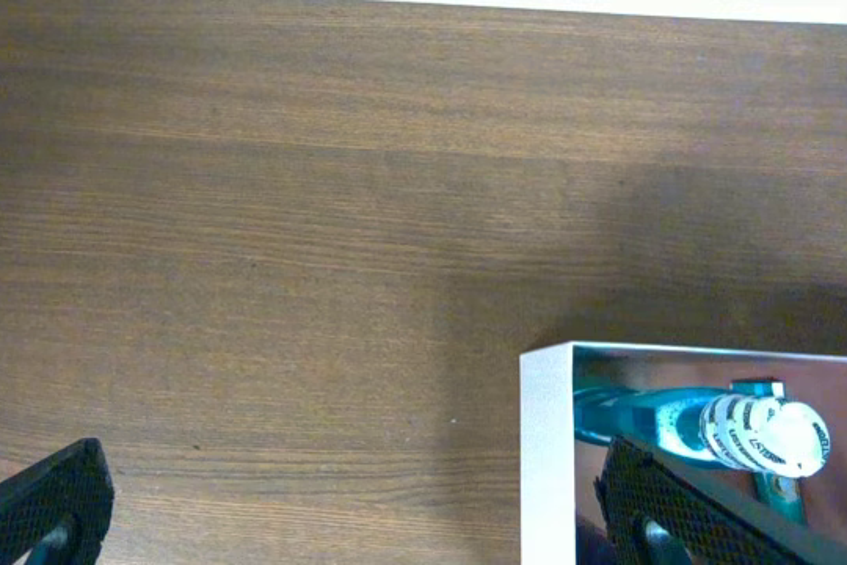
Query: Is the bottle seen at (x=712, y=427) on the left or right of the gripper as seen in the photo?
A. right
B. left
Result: A. right
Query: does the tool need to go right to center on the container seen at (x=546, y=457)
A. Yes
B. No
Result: A. Yes
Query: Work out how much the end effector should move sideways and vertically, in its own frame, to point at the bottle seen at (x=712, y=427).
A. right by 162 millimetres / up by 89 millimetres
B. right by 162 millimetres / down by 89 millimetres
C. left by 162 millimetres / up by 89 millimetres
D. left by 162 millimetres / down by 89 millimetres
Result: B. right by 162 millimetres / down by 89 millimetres
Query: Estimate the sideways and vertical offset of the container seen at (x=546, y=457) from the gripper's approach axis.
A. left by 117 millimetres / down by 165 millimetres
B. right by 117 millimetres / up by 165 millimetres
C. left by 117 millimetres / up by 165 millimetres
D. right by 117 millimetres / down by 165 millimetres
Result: D. right by 117 millimetres / down by 165 millimetres
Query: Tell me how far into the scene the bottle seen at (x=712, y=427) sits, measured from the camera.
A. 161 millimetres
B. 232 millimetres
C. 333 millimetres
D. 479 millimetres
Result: B. 232 millimetres
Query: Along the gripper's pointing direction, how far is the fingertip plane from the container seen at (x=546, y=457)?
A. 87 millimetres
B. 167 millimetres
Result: B. 167 millimetres
